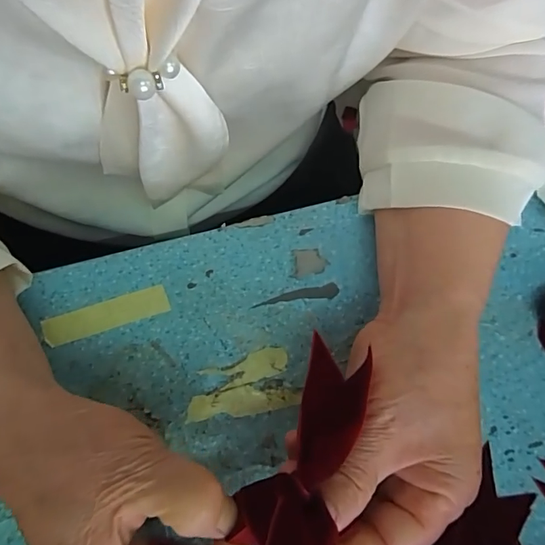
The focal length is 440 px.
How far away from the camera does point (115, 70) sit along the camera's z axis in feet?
0.565

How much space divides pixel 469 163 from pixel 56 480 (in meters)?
0.243

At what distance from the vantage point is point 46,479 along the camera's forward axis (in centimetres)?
16.7

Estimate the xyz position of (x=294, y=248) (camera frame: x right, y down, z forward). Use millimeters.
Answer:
(13, -16, 292)

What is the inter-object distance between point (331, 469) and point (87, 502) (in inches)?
3.88

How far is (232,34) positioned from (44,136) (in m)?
0.105

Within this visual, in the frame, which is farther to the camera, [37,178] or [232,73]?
[37,178]

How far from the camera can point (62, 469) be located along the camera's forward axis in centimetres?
16.9

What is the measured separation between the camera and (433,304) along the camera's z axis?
0.728 ft

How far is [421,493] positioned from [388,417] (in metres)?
0.036

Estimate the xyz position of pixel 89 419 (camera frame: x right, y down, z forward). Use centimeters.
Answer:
(-7.8, 6.2, 18.5)

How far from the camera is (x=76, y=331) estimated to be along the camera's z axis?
0.267 m

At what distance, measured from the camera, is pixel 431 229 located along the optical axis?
243 mm

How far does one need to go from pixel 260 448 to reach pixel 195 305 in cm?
9.4

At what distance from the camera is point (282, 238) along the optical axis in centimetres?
29.3

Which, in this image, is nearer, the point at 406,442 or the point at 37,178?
the point at 406,442

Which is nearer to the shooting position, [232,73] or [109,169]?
[232,73]

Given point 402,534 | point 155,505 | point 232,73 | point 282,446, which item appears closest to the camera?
point 155,505

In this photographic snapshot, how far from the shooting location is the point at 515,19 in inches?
9.49

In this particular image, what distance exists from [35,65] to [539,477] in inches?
13.59

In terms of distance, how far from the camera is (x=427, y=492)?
19.5 centimetres

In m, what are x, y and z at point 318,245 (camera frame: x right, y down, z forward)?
(0.029, -0.018, 0.294)

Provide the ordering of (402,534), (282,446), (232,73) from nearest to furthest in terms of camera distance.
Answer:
(402,534), (232,73), (282,446)
